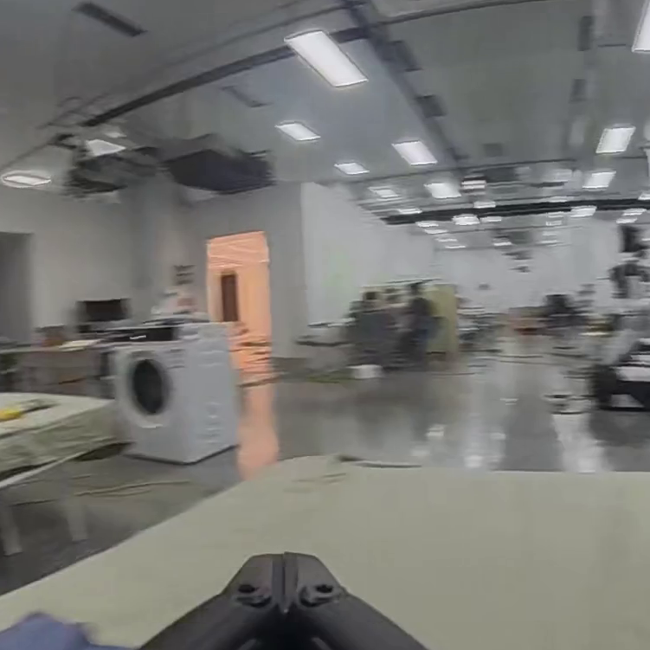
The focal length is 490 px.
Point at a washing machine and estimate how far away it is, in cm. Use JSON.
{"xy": [171, 370], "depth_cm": 282.7}
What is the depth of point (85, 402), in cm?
177.4
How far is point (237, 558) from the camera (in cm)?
75.0
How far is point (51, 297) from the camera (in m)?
6.968
